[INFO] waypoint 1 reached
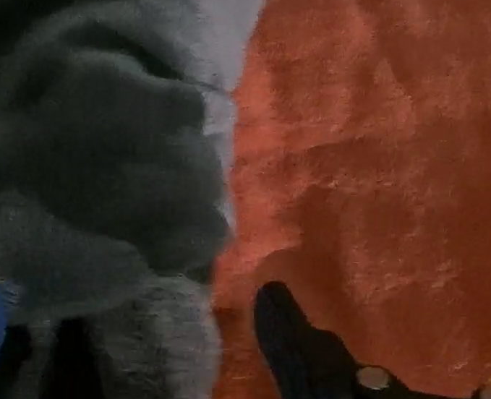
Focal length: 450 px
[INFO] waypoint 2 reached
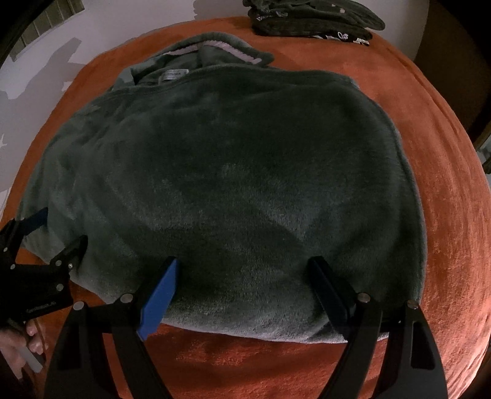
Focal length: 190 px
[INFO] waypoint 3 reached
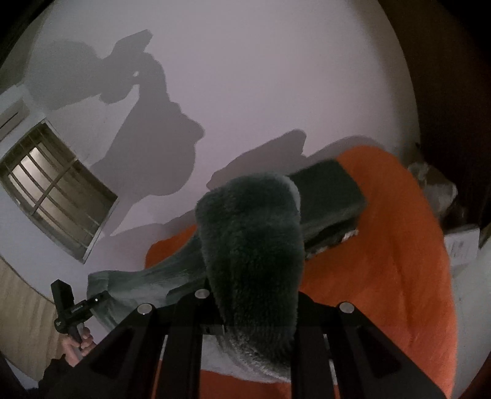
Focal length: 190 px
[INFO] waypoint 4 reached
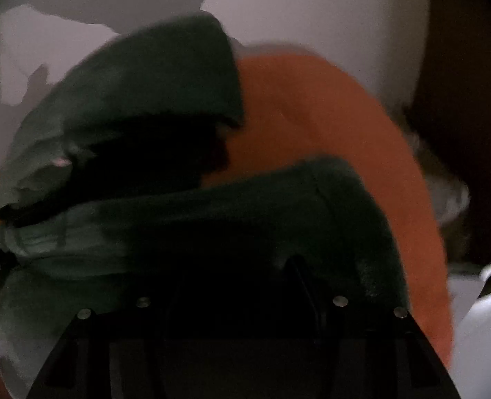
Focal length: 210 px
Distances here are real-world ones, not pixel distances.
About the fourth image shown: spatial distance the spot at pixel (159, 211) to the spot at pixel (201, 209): 3.0 centimeters
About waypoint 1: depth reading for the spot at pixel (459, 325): 14.5 centimeters
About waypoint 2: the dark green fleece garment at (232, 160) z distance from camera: 12.9 centimeters
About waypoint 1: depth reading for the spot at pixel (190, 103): 12.9 centimeters
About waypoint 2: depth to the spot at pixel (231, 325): 9.7 centimeters
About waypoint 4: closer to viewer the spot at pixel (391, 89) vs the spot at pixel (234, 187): the spot at pixel (234, 187)
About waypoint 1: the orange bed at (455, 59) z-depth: 19.2 centimeters
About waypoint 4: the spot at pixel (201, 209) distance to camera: 14.3 centimeters
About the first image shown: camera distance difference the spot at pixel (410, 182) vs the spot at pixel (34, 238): 4.8 centimeters
